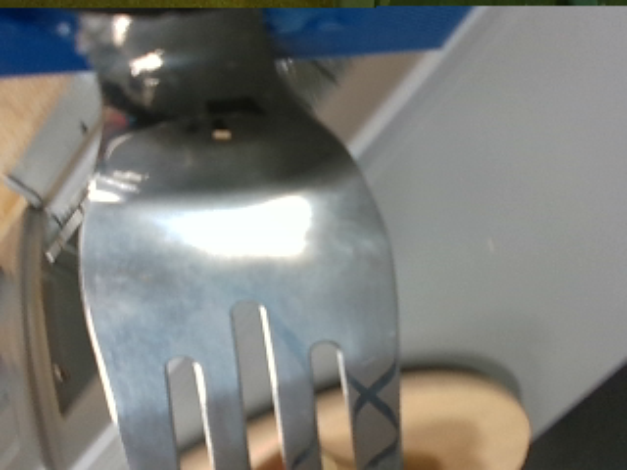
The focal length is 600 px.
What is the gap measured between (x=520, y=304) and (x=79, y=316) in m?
0.208

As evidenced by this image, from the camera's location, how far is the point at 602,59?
0.186 m

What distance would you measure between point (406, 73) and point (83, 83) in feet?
0.722

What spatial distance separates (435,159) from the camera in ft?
0.626

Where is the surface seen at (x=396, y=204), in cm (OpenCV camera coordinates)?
(2.4, -0.9, 19.7)

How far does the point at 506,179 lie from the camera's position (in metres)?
0.202

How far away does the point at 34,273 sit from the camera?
11.99 inches

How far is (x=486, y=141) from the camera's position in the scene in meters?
0.192

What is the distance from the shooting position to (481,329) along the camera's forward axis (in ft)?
0.792

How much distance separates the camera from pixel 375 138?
183 mm

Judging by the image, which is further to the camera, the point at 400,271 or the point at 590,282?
the point at 590,282

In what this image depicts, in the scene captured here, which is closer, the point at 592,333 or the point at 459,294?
the point at 459,294

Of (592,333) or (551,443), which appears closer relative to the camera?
(592,333)

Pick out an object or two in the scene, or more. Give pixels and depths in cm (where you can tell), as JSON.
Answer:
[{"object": "fork", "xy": [226, 255]}, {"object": "wooden plate", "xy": [461, 422], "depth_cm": 24.2}]

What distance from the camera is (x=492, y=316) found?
23.9cm

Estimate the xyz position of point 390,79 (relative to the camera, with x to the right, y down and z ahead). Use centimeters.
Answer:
(2.0, -4.5, 17.7)

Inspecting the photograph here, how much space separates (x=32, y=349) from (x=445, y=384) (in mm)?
182

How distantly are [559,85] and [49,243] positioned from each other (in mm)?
263
